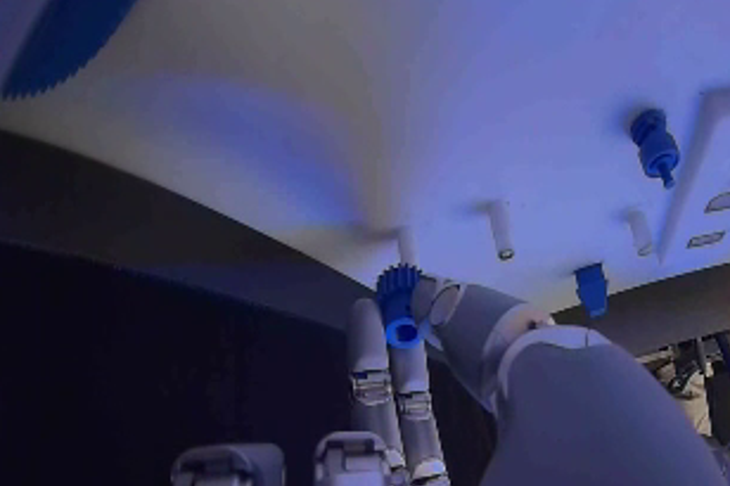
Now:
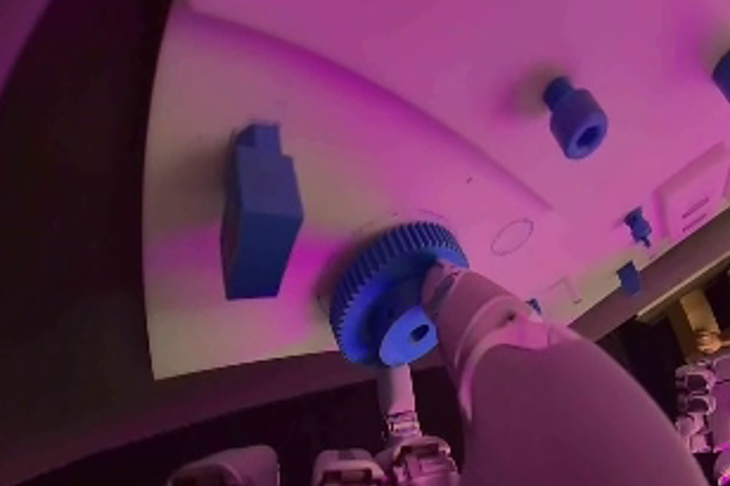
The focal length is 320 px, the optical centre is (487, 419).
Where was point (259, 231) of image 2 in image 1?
moved
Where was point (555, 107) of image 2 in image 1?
moved
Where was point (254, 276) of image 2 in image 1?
moved
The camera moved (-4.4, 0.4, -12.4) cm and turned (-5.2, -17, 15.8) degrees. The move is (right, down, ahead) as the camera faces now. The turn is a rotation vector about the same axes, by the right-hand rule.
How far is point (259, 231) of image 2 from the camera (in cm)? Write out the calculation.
Match in image 1: it moved, so can't triangulate
Estimated depth ≈ 4.7 cm
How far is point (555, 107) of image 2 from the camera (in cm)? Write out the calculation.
Match in image 1: it moved, so can't triangulate
Estimated depth ≈ 6.5 cm
